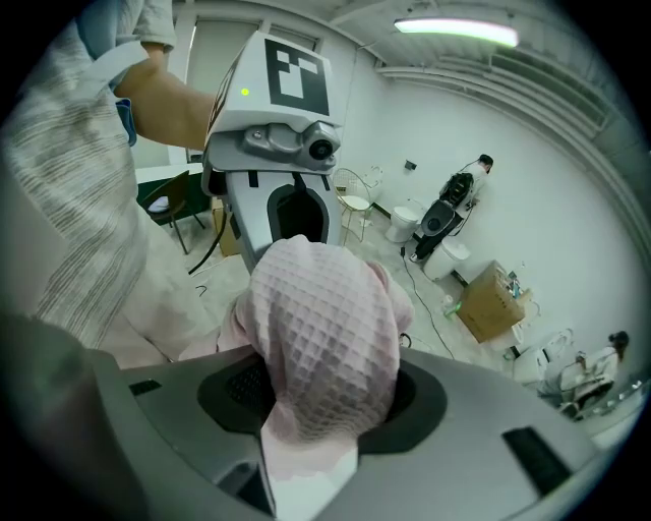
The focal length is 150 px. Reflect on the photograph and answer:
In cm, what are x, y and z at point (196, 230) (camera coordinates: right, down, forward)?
(-136.2, -37.3, 138.5)

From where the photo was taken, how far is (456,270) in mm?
2009

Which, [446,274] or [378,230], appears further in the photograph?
[378,230]

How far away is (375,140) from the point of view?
2447mm

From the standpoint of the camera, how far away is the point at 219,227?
1063mm

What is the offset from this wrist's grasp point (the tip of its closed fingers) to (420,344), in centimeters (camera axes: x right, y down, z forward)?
(86.9, 64.3, 100.7)

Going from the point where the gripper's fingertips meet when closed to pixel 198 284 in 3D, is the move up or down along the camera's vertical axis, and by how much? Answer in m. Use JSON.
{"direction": "down", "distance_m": 0.103}

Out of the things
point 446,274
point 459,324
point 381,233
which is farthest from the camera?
point 381,233

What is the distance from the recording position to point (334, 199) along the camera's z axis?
133mm

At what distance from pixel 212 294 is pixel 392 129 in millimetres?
3582

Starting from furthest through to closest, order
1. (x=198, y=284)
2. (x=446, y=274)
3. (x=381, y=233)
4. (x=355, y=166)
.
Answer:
(x=355, y=166)
(x=381, y=233)
(x=446, y=274)
(x=198, y=284)

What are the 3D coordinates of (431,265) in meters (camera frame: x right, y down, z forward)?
(1.406, 0.006, 1.715)

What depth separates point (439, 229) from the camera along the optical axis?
5.021 ft

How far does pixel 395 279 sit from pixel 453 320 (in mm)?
870

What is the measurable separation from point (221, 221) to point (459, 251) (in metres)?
2.520

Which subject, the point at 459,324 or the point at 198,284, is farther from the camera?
the point at 459,324

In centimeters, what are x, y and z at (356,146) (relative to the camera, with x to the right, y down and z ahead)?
(67.5, -229.8, 250.1)

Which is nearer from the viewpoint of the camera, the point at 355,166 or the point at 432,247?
the point at 432,247

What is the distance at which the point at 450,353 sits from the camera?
108.9 cm

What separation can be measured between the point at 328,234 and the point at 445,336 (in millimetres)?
1808

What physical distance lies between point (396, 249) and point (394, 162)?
1.710 m

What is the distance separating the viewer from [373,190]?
254.5 centimetres

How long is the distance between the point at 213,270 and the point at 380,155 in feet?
10.766

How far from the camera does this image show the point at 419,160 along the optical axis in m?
1.986

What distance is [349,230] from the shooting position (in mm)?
2082

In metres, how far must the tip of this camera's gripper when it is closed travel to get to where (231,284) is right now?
1.220

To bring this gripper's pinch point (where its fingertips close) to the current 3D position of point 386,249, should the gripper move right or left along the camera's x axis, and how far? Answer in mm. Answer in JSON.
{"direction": "right", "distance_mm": 876}
